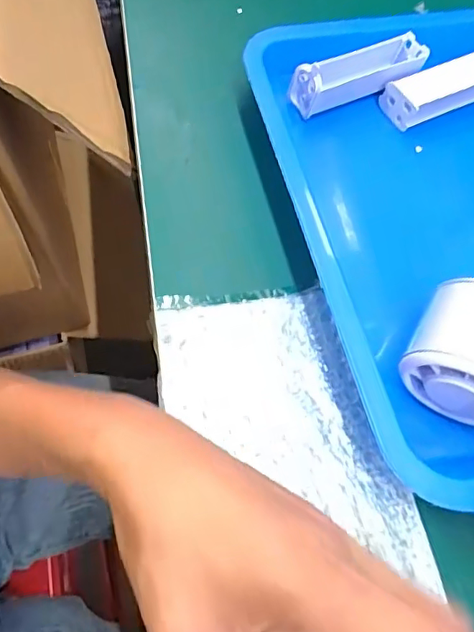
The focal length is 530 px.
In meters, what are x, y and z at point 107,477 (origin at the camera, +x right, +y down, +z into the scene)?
(-0.055, 0.065, 0.225)

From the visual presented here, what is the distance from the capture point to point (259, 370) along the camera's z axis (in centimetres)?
31.6

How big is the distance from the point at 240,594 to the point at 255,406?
4.45 inches

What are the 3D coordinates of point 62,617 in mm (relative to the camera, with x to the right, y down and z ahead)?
(-149, 248, 468)

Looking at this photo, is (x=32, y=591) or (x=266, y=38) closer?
(x=266, y=38)

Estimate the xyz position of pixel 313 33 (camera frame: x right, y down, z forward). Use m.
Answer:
(0.058, -0.216, 0.387)

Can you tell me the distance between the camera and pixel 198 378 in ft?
1.010

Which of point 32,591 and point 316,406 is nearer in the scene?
point 316,406

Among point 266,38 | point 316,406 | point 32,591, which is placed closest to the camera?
point 316,406

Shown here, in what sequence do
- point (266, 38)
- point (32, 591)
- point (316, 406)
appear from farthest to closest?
point (32, 591) > point (266, 38) > point (316, 406)

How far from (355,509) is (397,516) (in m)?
0.021

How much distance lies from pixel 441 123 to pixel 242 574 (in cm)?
35.1

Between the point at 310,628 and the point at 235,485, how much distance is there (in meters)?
0.052

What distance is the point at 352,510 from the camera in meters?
0.296

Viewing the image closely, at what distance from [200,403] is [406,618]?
132 millimetres

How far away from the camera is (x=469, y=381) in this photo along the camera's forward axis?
0.921ft

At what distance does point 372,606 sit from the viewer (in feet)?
0.684

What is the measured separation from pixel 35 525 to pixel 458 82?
504mm

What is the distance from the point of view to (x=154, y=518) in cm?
21.6

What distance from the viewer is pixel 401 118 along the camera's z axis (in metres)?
0.402

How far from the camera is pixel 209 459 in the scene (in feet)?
0.791

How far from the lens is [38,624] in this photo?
45.5 centimetres
